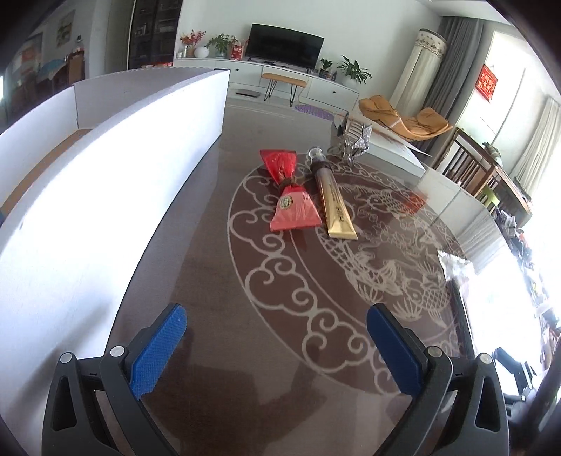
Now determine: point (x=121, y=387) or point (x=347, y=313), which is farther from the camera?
Point (x=347, y=313) is the more distant one.
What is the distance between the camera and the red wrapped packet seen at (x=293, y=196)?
Around 185 millimeters.
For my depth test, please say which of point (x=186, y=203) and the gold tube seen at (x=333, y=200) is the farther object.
Probably the gold tube seen at (x=333, y=200).
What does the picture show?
A gripper with blue pads is over a shiny brown patterned table holding a few small items and a white open box, with a living room behind.
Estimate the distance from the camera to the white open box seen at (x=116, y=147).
80 millimeters or so.
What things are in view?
A white open box, a red wrapped item, a gold tube with a dark end, a crumpled silvery item, a patterned table, a TV, a white cabinet, plants and curtains.
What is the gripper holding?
Nothing; its jaws are open and empty.
